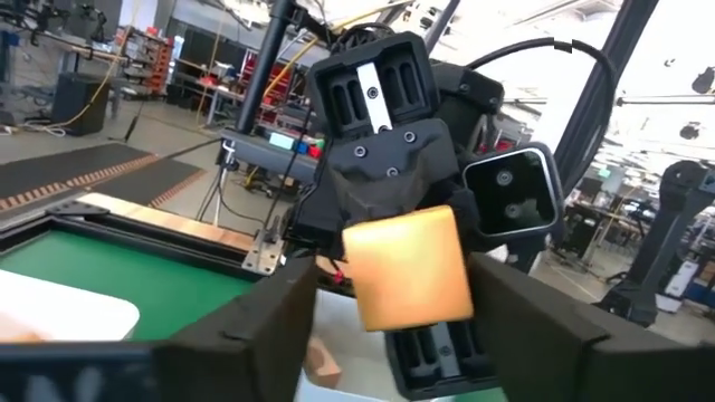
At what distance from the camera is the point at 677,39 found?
11.768ft

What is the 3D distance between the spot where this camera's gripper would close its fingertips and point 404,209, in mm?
22

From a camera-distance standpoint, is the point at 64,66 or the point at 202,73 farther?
the point at 202,73

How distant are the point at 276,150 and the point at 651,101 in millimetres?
4426

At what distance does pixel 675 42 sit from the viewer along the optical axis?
141.88 inches

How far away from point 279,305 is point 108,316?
13.79 inches

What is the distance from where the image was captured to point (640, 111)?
3903mm

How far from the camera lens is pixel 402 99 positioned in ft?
0.602

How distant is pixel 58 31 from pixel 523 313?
511.9 centimetres

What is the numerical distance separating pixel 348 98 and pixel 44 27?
4.955 m

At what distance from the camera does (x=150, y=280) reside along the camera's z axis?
504mm

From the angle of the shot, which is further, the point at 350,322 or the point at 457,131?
the point at 350,322

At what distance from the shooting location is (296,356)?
3.32 inches

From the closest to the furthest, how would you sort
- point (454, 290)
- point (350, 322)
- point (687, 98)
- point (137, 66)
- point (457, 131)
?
1. point (454, 290)
2. point (457, 131)
3. point (350, 322)
4. point (687, 98)
5. point (137, 66)

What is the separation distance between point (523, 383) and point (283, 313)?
54mm

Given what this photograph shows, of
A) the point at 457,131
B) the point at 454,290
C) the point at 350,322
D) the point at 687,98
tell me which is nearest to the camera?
the point at 454,290

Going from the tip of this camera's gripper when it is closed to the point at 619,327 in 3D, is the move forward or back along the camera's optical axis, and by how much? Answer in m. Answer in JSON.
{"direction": "back", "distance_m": 0.047}

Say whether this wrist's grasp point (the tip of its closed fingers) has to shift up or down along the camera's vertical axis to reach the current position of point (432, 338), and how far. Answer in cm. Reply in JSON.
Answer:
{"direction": "down", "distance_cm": 5.1}

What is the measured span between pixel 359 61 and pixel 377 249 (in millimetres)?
111

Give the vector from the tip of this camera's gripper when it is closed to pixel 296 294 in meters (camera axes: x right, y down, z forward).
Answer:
(-0.025, 0.001, -0.028)

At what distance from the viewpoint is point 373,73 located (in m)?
0.179

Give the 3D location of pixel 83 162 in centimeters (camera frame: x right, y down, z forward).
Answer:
(-243.4, -36.8, 313.9)

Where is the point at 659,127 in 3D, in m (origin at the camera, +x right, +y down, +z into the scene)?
(3.197, -0.818, 3.822)

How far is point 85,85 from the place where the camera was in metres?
3.611

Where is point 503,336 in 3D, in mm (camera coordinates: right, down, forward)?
(34, 31, 85)

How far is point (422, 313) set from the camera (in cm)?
10.0

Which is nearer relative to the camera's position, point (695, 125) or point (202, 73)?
point (695, 125)
